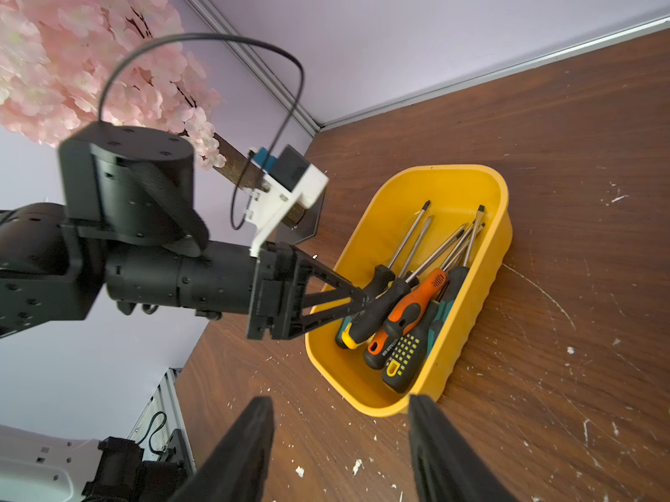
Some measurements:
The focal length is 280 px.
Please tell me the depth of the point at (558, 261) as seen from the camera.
About 0.261 meters
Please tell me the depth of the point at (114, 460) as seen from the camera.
About 0.398 meters
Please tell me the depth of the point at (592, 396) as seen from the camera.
About 0.207 meters
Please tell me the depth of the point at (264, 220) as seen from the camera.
About 0.251 meters
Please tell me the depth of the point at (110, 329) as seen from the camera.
About 0.626 meters
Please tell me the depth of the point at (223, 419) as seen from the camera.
About 0.485 meters
